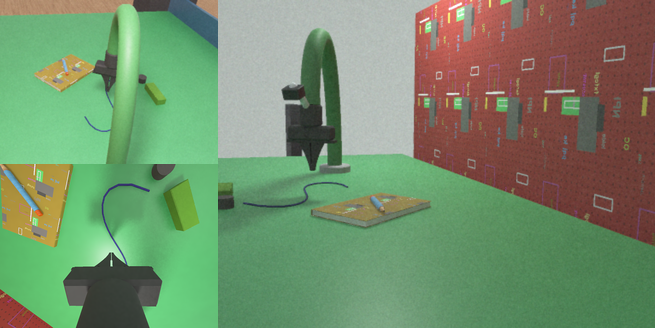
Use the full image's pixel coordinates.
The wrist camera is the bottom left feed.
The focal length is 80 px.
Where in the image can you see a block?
(182, 206)

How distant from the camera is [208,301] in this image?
278 millimetres

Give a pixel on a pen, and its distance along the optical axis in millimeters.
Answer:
[21,190], 164 millimeters

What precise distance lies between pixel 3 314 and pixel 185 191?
678mm

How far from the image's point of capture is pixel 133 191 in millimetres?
177

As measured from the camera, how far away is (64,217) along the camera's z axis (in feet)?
0.655

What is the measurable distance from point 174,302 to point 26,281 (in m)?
0.533

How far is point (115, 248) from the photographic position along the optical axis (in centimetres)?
22.3

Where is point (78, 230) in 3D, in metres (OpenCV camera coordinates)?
(-0.081, -0.042, 0.209)

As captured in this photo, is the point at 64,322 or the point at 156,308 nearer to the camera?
the point at 156,308

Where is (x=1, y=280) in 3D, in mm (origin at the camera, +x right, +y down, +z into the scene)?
(-377, 120, 274)

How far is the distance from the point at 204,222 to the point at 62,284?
1.474 ft

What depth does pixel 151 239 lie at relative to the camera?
212 mm

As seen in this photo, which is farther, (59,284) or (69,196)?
(59,284)

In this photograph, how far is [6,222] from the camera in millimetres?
196

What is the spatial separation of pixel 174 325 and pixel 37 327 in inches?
23.70

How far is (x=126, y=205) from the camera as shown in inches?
7.33

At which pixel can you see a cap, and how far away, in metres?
(162,170), 0.147 metres

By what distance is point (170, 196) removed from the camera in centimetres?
16.0

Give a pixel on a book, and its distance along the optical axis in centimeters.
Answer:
(43, 193), 17.3 centimeters

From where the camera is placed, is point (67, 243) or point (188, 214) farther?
point (67, 243)
